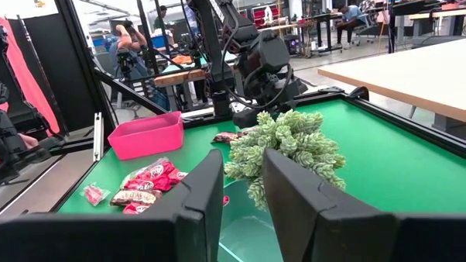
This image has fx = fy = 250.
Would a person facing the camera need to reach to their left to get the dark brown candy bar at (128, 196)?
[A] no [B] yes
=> A
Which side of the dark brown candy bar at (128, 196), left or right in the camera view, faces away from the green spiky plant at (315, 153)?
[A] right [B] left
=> B
